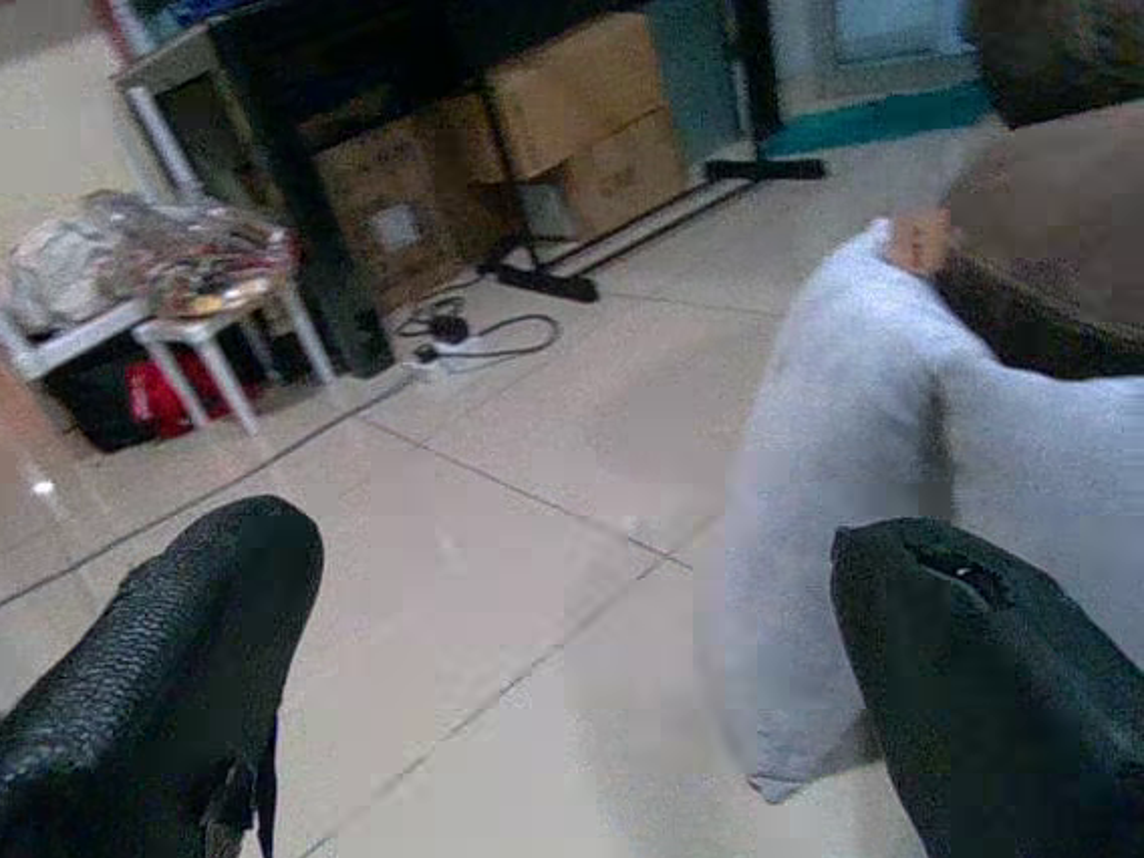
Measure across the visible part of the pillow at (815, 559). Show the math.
Real span: about 40.4 cm
Edge pixels: (743, 767), (914, 277)
Apparent span = sqrt((914 - 743)^2 + (767 - 277)^2) = 519 px
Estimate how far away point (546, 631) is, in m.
0.91
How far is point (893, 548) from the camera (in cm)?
8.8
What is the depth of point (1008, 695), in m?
0.07
